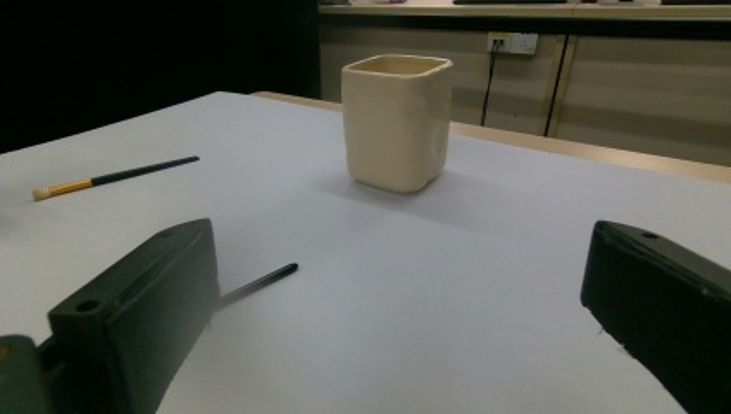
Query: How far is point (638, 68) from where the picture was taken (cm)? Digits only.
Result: 119.8
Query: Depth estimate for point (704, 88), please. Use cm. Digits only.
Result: 113.9
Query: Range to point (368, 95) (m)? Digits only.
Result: 0.314
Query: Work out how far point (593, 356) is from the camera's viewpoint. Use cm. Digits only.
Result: 19.8
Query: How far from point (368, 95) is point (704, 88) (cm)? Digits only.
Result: 135.1
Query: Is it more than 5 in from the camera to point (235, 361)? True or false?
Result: True.
